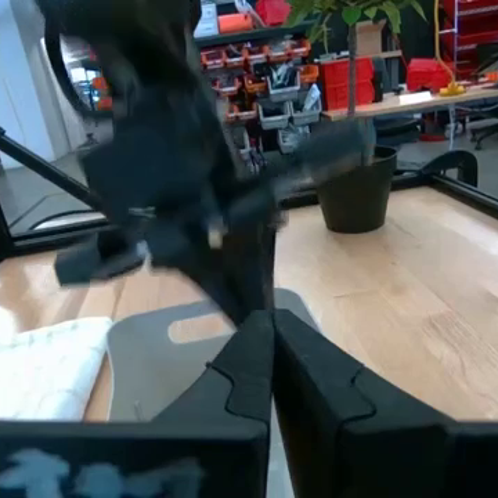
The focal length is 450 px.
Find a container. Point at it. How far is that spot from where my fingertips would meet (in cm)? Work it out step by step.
Where the fingertips would meet: at (268, 328), depth ≈ 10.9 cm
Container: at (353, 194), depth ≈ 57.7 cm
Forward = object depth − fingertip depth = 57.7 − 10.9 = 46.8 cm
Right of the fingertips ≈ 15.5 cm
Down from the fingertips ≈ -9.3 cm
Distance = √(forward² + right² + down²) = √(46.8² + 15.5² + (-9.3)²) = 50.2 cm
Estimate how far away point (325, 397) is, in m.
0.063
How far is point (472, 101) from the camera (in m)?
2.315
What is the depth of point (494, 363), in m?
0.334
